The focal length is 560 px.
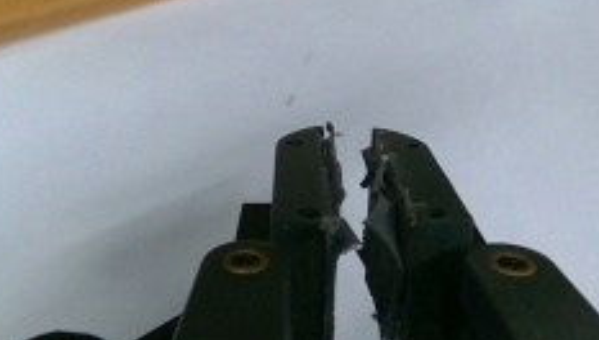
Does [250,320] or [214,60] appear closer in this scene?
[250,320]

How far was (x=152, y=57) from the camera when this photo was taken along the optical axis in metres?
0.174

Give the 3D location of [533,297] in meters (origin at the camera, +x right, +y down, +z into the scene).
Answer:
(0.028, 0.015, 0.067)

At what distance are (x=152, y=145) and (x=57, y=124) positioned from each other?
2.7 cm

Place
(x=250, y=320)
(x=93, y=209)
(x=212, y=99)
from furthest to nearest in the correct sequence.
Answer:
(x=212, y=99) > (x=93, y=209) > (x=250, y=320)

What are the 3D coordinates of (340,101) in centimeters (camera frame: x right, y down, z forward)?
(1.3, -2.2, 17.9)

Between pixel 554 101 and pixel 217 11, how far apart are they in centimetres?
12.1

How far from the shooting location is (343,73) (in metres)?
0.184

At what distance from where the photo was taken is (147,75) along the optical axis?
0.559 ft

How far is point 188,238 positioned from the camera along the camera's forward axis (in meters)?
0.149

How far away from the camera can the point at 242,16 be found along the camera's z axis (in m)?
0.188

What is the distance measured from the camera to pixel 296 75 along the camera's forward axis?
0.180 m

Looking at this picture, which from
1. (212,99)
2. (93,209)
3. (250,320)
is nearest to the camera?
(250,320)

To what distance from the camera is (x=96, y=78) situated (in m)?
0.167

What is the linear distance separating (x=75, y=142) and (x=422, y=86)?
0.111 m

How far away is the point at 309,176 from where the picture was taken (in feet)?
0.289

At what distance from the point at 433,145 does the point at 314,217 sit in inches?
4.19

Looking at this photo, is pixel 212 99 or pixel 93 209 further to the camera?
pixel 212 99

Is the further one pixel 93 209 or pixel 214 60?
pixel 214 60

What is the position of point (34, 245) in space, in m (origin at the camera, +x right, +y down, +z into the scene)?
(-0.067, 0.019, 0.141)

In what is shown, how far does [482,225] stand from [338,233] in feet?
0.328

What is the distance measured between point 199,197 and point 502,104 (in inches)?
4.24

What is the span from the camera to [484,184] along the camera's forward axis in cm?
17.4
